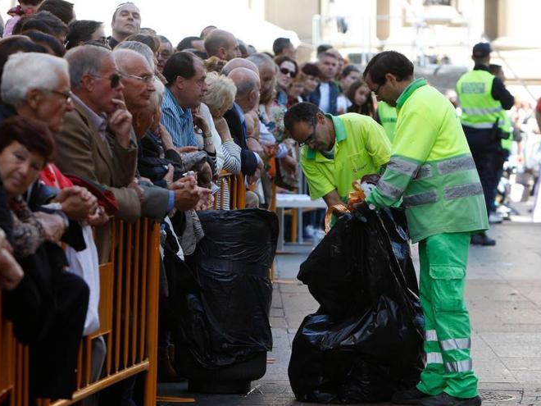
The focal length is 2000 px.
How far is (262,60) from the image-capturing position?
15800 millimetres

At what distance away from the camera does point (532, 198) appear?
34.5 m

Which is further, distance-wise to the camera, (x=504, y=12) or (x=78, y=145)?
(x=504, y=12)

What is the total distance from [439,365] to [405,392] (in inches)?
11.8

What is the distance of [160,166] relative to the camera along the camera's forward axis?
966cm

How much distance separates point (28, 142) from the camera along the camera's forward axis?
6.61 m

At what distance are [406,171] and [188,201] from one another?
121 centimetres

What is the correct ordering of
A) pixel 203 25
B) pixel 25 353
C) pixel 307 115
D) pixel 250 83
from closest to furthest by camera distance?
1. pixel 25 353
2. pixel 307 115
3. pixel 250 83
4. pixel 203 25

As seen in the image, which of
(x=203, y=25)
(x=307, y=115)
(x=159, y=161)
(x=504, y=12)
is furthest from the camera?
(x=504, y=12)

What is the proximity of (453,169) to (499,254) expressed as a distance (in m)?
10.1

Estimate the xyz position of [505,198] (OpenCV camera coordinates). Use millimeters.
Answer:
(3564, -75, 30335)

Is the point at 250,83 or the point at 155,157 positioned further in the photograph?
the point at 250,83

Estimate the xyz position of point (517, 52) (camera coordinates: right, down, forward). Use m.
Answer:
(6.29, -3.84, 50.85)

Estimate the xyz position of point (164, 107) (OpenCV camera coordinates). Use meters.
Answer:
(-0.58, -0.52, 10.87)

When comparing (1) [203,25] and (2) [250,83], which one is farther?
(1) [203,25]

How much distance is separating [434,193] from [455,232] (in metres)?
0.22

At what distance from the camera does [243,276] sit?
403 inches

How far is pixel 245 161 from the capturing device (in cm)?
1323

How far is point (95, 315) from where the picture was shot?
302 inches

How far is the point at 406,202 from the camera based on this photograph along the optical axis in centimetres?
1016

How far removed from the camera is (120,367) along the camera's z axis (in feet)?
28.9

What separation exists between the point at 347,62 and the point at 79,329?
2429cm

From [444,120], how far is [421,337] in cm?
112
